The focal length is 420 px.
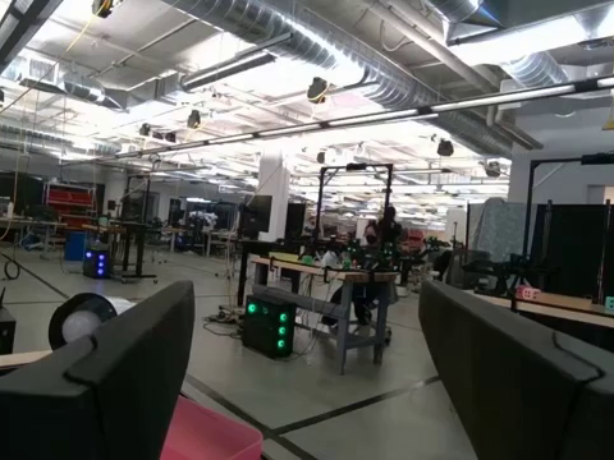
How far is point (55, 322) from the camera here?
59.8 cm

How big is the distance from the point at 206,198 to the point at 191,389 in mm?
3422

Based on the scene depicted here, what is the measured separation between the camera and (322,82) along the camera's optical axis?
423.8 cm

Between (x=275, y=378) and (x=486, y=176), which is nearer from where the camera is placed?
(x=275, y=378)

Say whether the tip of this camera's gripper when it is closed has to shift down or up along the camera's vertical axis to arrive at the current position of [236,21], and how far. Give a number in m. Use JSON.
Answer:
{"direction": "up", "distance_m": 1.477}

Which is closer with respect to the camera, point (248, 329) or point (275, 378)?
point (275, 378)

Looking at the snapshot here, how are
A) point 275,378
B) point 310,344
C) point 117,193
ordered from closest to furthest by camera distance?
1. point 275,378
2. point 310,344
3. point 117,193

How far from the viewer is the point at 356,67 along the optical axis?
3.61m

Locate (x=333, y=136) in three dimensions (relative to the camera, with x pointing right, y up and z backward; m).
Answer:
(0.333, 1.237, -5.514)

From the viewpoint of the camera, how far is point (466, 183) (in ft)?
17.74

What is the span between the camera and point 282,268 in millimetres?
3917

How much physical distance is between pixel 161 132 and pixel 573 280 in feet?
16.10

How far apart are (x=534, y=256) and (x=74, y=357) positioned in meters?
3.13

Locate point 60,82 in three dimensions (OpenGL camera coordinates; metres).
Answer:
(-2.959, 1.777, -4.732)

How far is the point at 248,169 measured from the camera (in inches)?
228.35

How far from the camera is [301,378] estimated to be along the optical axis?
3150 millimetres

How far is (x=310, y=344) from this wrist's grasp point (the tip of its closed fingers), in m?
3.91

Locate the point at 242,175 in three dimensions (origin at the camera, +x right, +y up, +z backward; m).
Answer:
(-0.920, 0.766, -5.811)

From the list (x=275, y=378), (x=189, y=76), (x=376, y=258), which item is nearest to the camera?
(x=275, y=378)

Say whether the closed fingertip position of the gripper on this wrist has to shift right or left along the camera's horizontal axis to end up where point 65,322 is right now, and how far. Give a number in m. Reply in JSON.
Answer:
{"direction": "left", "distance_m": 0.368}

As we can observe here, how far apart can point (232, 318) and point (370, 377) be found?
164.9 centimetres

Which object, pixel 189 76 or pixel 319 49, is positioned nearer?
pixel 319 49

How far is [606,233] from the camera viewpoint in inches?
102.46

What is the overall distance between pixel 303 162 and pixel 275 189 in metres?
0.85

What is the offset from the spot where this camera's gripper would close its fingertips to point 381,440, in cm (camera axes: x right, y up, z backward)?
(41.8, -117.7, -228.3)

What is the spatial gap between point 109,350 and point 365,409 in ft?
9.75

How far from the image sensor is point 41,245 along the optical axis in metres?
5.07
